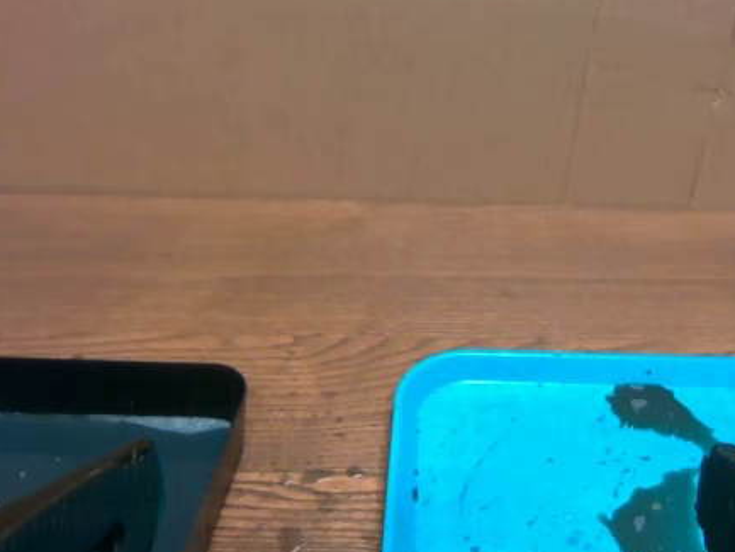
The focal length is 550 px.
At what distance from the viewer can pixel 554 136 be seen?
0.561 metres

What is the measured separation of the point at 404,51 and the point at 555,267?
25.3cm

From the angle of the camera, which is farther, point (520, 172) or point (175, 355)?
point (520, 172)

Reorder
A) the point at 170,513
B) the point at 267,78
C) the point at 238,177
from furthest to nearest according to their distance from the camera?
the point at 238,177 → the point at 267,78 → the point at 170,513

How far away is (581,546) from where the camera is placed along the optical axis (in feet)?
0.813

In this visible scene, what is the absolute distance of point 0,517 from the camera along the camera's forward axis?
7.1 cm

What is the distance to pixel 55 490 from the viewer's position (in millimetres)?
77

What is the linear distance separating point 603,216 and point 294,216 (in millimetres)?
328

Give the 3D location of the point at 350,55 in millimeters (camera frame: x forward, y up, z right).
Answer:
(538, 214, -15)

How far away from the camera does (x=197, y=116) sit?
58.1 centimetres

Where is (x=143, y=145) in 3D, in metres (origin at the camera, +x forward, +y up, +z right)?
(0.601, 0.136, -0.230)

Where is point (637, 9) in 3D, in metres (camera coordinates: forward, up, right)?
(0.494, 0.254, 0.256)

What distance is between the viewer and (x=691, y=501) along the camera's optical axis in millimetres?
263

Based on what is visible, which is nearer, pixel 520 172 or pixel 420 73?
pixel 420 73

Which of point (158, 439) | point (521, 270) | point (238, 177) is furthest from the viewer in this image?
point (238, 177)

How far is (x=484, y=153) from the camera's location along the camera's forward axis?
57.6 centimetres

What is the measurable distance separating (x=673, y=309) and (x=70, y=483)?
442mm

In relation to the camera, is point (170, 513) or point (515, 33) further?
point (515, 33)

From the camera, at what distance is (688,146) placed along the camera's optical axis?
0.554 m

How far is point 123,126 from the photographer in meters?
0.592

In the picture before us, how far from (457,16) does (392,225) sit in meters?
0.208

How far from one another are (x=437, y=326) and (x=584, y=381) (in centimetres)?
11.4

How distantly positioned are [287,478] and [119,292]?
24.3 cm
